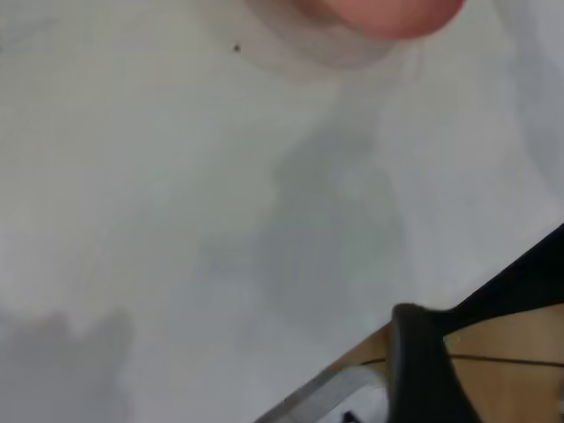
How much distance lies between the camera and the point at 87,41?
316 mm

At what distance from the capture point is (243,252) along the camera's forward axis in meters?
0.343

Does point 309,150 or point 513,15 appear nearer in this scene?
point 309,150

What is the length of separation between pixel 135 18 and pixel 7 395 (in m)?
0.218

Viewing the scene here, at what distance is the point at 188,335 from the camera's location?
32.2 cm

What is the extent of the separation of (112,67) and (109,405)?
18.8 cm

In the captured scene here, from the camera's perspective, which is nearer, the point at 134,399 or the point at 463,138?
the point at 134,399

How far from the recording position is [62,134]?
11.95 inches

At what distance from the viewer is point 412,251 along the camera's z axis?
407 mm

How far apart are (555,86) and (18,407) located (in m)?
0.522

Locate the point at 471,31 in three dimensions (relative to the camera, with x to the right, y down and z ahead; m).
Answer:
(0.164, -0.157, 0.483)

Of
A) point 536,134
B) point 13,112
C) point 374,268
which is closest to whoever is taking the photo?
point 13,112

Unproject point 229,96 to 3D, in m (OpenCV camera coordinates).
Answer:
(-0.033, -0.074, 0.354)

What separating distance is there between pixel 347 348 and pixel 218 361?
0.307 ft

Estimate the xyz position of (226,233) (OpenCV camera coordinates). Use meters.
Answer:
(-0.034, 0.013, 0.340)

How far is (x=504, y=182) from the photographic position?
18.67 inches

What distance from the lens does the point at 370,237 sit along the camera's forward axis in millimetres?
390

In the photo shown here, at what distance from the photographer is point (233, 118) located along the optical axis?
353mm

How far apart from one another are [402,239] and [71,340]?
9.16 inches

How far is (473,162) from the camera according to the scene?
0.456 meters

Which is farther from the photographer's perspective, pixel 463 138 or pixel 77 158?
pixel 463 138

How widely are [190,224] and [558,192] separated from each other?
1.187 feet

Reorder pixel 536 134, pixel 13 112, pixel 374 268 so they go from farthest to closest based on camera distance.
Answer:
1. pixel 536 134
2. pixel 374 268
3. pixel 13 112
